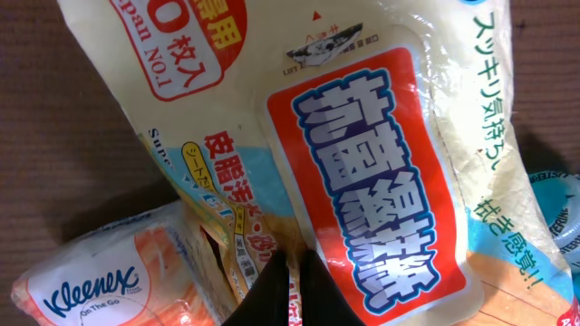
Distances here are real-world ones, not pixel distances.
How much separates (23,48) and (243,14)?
3.10 inches

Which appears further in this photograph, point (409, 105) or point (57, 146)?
point (57, 146)

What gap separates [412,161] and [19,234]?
0.456 ft

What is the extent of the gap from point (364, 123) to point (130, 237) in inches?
3.05

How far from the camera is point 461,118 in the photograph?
0.08m

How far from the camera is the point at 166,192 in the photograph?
0.369 feet

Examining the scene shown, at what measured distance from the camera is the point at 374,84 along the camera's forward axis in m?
0.07

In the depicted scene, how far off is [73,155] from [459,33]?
12.9 cm

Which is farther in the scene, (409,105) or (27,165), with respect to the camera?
(27,165)

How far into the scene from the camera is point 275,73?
0.07 m

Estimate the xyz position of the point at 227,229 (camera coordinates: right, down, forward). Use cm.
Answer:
(-2.0, 2.0, 9.1)

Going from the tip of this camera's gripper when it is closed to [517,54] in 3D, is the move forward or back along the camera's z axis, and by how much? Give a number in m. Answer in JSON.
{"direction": "forward", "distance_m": 0.026}

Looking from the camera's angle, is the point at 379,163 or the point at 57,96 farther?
the point at 57,96

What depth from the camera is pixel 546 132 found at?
0.13m

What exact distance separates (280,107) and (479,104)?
0.06m

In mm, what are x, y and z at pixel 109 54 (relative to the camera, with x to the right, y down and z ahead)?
(-50, -30, 80)

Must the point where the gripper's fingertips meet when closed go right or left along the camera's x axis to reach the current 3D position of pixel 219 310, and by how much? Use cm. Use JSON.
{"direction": "left", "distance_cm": 2.3}

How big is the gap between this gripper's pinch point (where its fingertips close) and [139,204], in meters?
0.06

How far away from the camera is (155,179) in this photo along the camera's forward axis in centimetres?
11.1

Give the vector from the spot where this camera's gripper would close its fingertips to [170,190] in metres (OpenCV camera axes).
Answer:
(-0.046, -0.023, 0.017)

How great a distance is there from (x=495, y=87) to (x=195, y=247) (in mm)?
102

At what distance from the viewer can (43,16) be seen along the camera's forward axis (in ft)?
0.31

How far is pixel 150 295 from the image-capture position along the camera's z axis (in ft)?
0.29

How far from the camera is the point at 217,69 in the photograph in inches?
3.05

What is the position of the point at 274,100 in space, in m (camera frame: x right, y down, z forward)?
(-0.005, -0.016, 0.076)
